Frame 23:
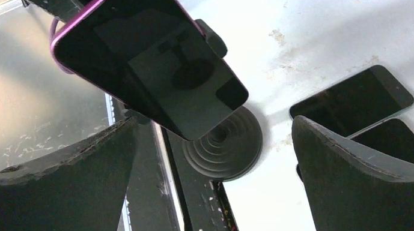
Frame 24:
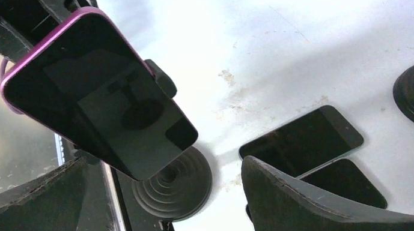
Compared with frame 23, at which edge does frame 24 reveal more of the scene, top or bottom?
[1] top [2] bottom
[1]
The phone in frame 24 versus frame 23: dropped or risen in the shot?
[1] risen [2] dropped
[2]
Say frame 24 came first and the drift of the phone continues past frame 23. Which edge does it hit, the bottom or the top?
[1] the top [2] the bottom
[1]
